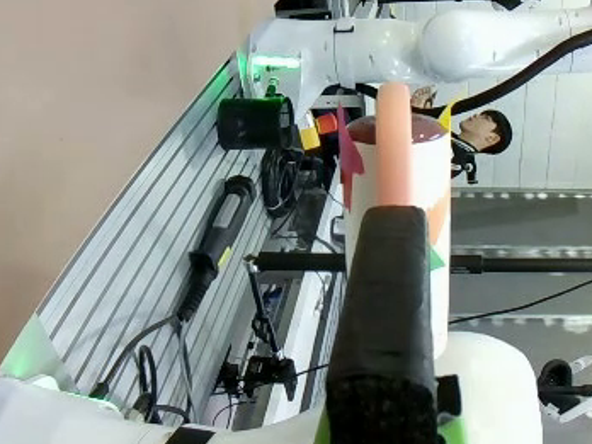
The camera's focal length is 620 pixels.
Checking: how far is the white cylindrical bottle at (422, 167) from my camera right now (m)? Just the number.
0.198

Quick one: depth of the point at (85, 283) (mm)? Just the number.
564

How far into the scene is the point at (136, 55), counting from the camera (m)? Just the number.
0.380

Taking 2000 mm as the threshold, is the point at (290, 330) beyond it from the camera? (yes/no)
No.

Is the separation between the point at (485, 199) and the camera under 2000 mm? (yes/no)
No.

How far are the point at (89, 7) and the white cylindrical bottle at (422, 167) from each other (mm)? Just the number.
226

